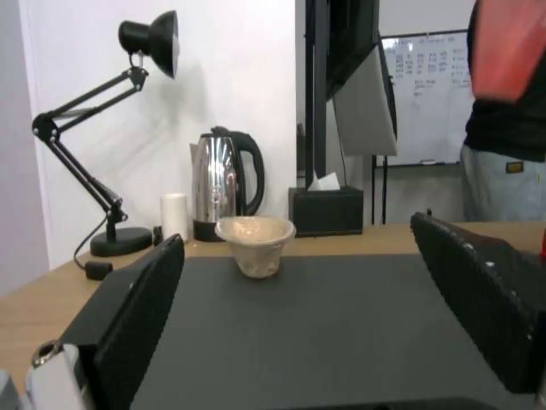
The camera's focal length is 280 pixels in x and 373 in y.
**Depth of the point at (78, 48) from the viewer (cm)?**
83.2 cm

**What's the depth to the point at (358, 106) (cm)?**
185.9 cm

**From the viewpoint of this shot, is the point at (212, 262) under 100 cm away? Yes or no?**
yes

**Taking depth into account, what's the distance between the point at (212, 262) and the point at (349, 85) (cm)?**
157.8 cm

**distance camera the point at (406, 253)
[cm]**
61.6 cm

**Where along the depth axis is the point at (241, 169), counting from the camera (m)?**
0.789 m

